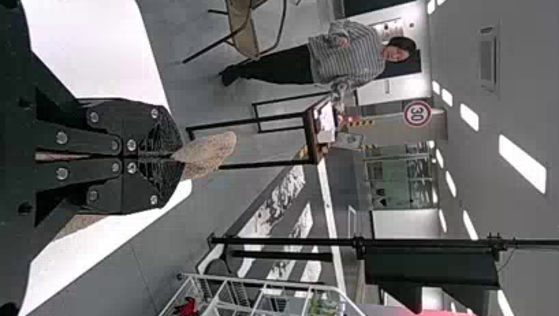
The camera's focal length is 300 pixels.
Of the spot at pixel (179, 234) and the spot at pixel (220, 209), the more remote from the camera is the spot at pixel (220, 209).
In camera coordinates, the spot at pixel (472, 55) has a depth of 5.11 meters.
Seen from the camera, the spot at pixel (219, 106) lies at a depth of 2.62 meters.
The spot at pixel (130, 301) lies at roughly 1.63 meters from the camera.
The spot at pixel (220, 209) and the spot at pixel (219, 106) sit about 0.90 meters from each other.
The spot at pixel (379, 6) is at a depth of 9.10 meters.
